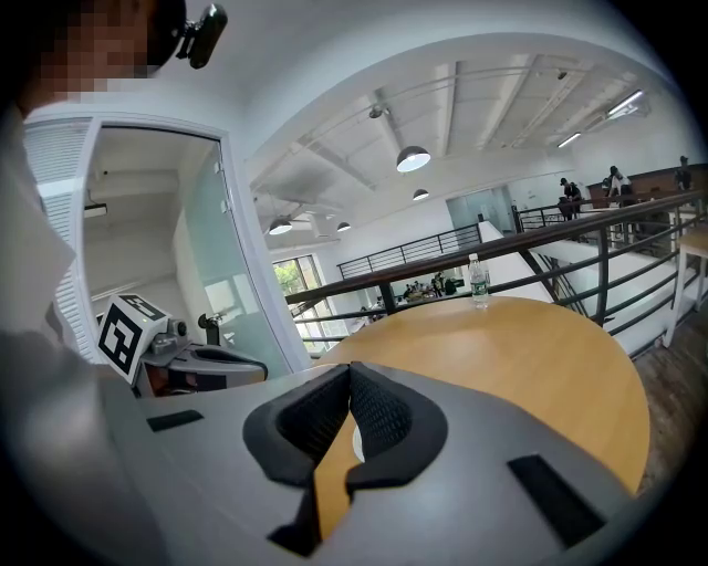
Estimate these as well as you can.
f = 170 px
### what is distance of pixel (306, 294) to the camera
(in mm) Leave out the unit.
1182

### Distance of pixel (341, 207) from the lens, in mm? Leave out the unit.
5614

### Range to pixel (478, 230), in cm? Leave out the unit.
478.8

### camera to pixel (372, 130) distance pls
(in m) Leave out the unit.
2.801

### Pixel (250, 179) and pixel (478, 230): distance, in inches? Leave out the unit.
248.5

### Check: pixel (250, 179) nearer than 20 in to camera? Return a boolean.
false

